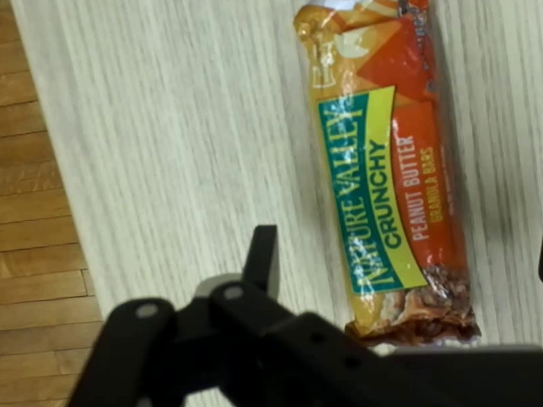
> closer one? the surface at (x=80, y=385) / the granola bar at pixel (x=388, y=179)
The surface at (x=80, y=385) is the nearer one.
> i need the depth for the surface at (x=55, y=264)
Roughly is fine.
Looks like 1067 mm.
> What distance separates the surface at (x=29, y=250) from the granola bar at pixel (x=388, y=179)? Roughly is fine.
roughly 1069 mm
